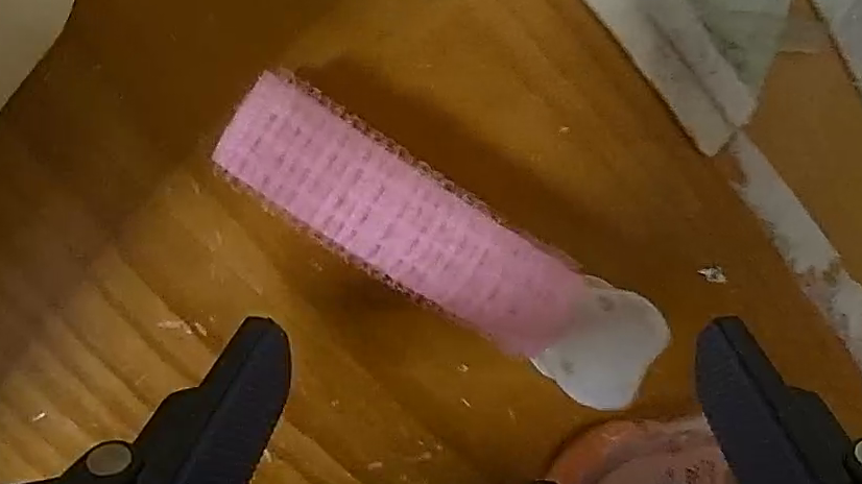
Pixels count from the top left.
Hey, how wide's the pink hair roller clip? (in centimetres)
2.4 cm
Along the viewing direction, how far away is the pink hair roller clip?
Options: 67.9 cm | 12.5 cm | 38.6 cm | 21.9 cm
12.5 cm
